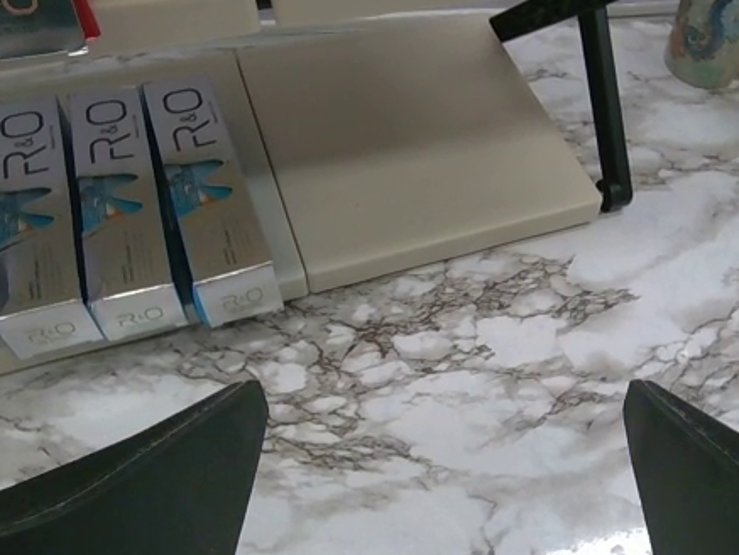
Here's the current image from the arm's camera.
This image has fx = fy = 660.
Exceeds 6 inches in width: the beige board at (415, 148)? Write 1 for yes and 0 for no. 1
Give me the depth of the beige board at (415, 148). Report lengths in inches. 20.4
